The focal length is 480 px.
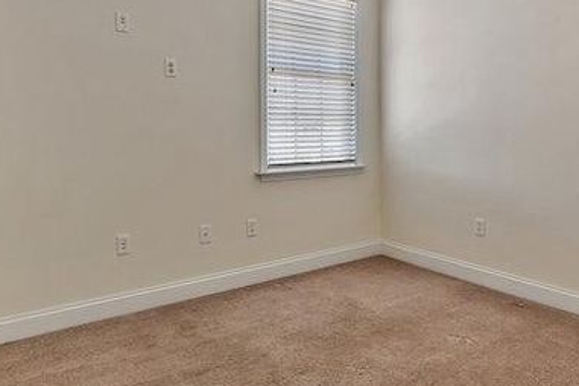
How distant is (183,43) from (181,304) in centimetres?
166

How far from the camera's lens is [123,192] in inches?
120

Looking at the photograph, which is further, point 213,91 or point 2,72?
point 213,91

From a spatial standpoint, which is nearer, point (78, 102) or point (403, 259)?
point (78, 102)

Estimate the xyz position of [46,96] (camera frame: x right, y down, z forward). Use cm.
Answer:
(-131, -54, 275)

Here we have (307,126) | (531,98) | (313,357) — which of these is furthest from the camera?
(307,126)

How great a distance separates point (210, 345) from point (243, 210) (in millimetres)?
1110

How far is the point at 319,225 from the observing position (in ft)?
12.7

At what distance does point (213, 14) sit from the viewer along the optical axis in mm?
3205

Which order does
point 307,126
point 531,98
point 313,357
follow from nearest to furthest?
1. point 313,357
2. point 531,98
3. point 307,126

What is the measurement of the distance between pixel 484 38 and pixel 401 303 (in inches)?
74.4

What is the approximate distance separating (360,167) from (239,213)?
1162 millimetres

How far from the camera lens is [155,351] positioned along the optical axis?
101 inches

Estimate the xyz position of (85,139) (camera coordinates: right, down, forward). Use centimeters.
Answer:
(-115, -32, 289)

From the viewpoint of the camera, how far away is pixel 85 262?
297cm

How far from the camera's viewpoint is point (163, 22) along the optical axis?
304cm

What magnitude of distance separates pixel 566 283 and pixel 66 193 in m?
2.99

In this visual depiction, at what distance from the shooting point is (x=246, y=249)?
3534mm

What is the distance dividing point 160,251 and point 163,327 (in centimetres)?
52

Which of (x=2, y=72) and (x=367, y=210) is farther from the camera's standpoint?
(x=367, y=210)

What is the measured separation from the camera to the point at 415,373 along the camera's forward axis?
221 centimetres

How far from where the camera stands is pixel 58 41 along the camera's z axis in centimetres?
275

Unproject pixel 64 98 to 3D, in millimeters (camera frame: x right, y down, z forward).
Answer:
(-1239, -540, 2801)
